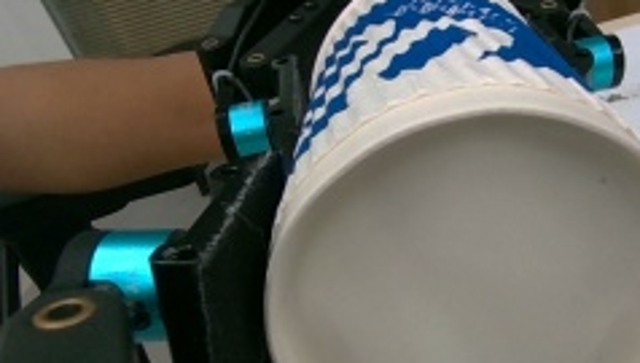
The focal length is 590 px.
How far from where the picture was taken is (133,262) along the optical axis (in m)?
0.081

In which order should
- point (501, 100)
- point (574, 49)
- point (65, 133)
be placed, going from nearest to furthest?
point (501, 100)
point (574, 49)
point (65, 133)

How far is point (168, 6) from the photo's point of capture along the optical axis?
7.043 feet

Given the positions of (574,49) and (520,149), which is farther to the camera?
(574,49)

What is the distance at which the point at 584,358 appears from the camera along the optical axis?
0.073 metres

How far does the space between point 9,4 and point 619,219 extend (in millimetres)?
2308

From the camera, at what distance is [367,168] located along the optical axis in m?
0.069

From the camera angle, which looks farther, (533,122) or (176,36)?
(176,36)

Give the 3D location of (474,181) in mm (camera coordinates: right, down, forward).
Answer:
(18, 0, 67)

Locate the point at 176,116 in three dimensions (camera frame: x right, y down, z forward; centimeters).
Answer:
(-8.8, -4.0, 39.2)

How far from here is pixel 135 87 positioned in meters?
0.392

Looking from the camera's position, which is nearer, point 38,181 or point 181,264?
point 181,264

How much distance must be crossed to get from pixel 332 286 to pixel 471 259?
0.018 meters

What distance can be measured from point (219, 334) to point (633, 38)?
1.739 feet

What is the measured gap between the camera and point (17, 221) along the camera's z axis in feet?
1.508

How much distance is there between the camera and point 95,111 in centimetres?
39.3

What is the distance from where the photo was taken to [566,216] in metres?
0.068

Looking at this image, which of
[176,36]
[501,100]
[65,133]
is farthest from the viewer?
[176,36]

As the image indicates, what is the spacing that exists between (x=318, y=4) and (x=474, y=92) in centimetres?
13.7

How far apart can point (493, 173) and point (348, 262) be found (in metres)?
0.021

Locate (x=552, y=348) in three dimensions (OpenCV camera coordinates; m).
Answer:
(0.031, 0.022, 0.073)

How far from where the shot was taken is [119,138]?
1.302ft
